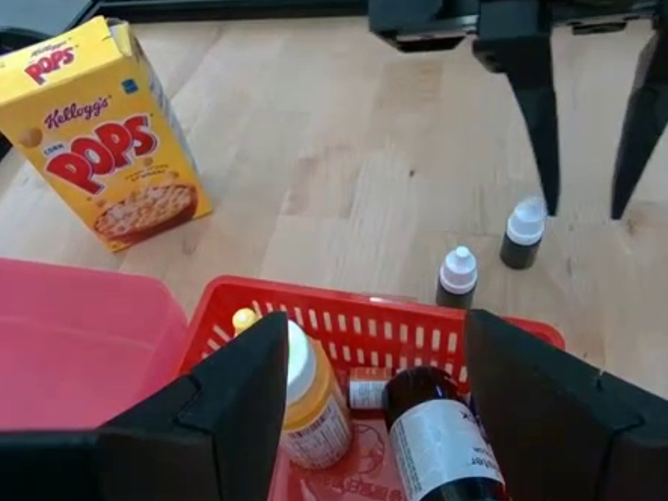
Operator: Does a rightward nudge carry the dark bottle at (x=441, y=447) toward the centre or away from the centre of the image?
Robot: Away from the centre.
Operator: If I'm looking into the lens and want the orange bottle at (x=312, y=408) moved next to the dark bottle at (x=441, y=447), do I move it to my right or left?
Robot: Left.
